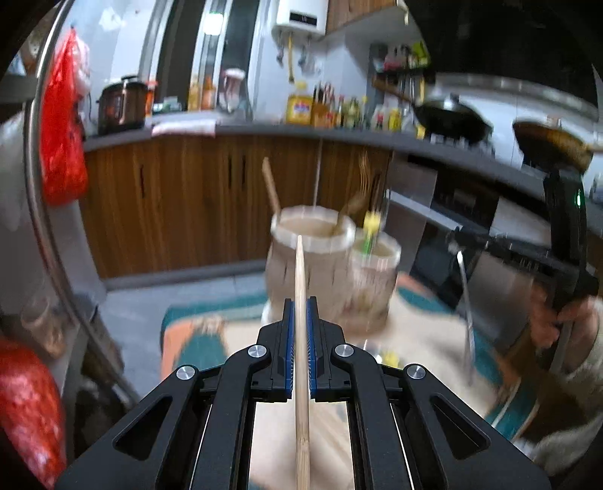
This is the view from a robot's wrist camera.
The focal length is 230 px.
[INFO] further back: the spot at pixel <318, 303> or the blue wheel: No blue wheel in this image.
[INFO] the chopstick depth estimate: 0.13 meters.
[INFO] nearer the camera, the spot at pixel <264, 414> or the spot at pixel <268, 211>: The spot at pixel <264, 414>.
